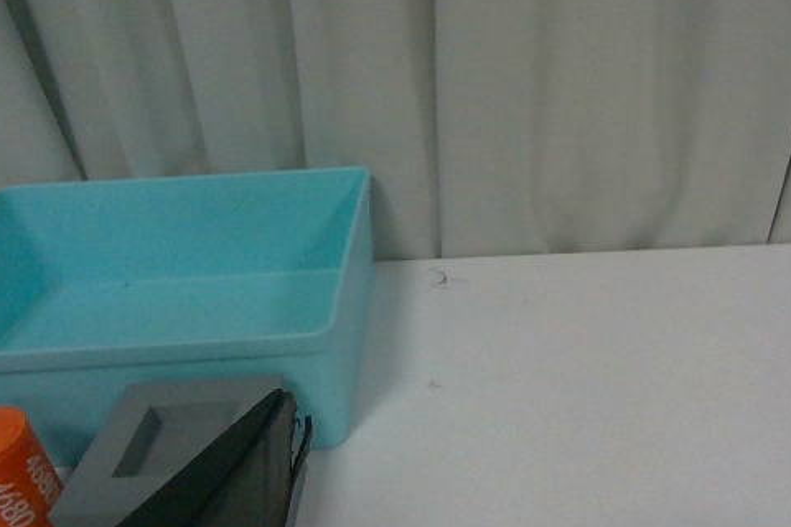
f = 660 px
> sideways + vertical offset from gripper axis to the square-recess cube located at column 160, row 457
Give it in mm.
The gripper should go 180 millimeters left and 200 millimeters down.
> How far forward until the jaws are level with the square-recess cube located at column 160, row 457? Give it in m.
About 0.168 meters.
